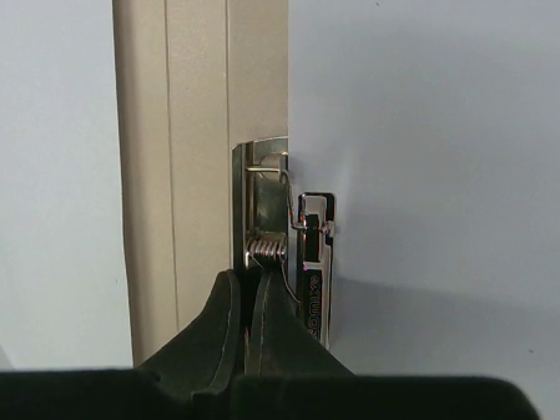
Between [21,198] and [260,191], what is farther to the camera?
[21,198]

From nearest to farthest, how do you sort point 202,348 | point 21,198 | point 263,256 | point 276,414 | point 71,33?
point 276,414, point 202,348, point 263,256, point 71,33, point 21,198

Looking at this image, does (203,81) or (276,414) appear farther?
(203,81)

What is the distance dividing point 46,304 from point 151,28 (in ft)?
0.473

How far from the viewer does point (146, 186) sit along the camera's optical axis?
0.175 m

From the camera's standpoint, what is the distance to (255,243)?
0.143 meters

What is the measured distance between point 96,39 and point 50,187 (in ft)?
0.228

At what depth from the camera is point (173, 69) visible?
0.527 ft

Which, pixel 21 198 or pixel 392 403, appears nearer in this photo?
pixel 392 403

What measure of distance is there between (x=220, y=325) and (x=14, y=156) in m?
0.175

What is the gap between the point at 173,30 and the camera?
0.521 ft

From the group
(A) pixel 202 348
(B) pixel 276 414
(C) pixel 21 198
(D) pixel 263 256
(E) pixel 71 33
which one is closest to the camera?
(B) pixel 276 414

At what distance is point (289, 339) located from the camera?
9.1 centimetres

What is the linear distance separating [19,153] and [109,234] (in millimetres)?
64

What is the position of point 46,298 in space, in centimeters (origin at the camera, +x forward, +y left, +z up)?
(23.1, 11.2, -4.2)

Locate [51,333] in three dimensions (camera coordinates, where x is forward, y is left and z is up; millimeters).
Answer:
(234, 111, -60)

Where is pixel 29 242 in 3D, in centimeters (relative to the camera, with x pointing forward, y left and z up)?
(23.0, 11.9, -1.5)

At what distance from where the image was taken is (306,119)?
15.1 cm

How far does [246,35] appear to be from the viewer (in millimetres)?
148

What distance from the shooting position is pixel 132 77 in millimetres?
170

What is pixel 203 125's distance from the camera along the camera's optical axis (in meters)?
0.159

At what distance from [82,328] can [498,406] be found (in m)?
0.221

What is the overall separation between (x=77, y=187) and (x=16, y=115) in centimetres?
4.8
